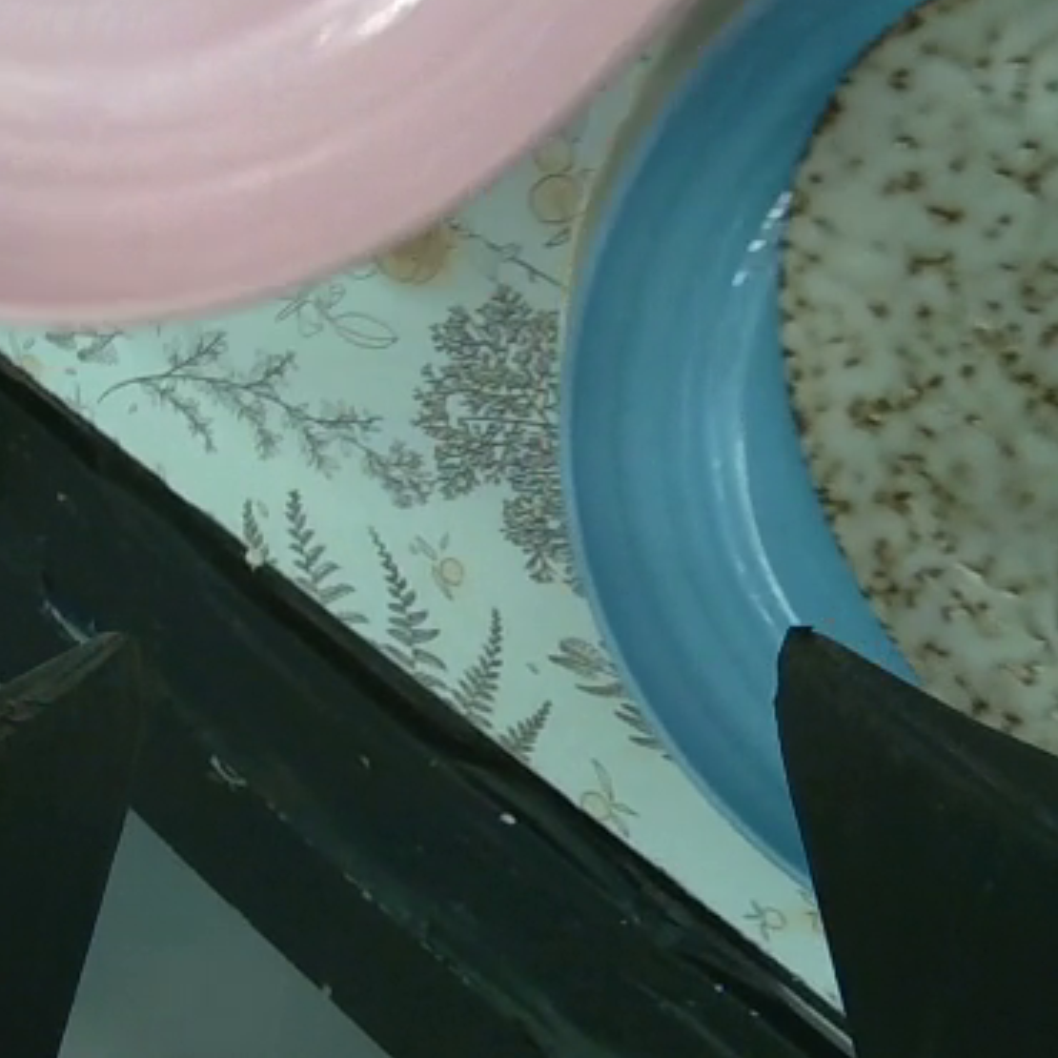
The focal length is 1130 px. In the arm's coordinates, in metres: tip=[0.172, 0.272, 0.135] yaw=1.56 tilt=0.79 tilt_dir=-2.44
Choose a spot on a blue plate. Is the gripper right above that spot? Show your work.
Blue plate: at (707, 553)
Where the gripper would land: (744, 485)
Gap right in the picture: about -0.007 m
Gap up in the picture: about -0.015 m
Picture right, in the arm's axes = (cos(yaw), sin(yaw)) = (cos(1.56), sin(1.56)) = (0.011, 1.000)
Picture up, in the arm's axes = (-sin(yaw), cos(yaw)) = (-1.000, 0.011)
Move = gap right * picture right + gap up * picture up = -0.007 * (0.011, 1.000) + (-0.015) * (-1.000, 0.011) = (0.015, -0.007) m
New position = tip + move = (0.172, 0.272) + (0.015, -0.007) = (0.187, 0.265) m
Length of the move = sqrt(0.015^2 + (-0.007)^2) = 0.017 m
Lined up (within 0.02 m)? 0.017 < 0.02, so yes
